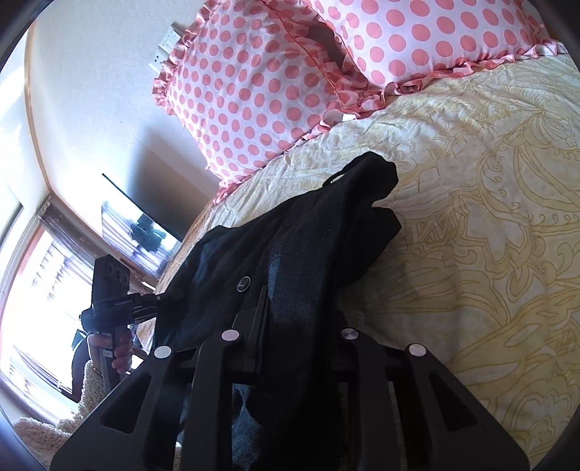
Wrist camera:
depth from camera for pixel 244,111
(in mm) 426
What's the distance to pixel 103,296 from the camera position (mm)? 234
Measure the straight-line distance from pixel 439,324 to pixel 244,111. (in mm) 495
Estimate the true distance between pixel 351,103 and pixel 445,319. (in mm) 349
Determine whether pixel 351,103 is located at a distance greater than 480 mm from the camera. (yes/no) no
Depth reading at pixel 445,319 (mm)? 88
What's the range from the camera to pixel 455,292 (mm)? 91
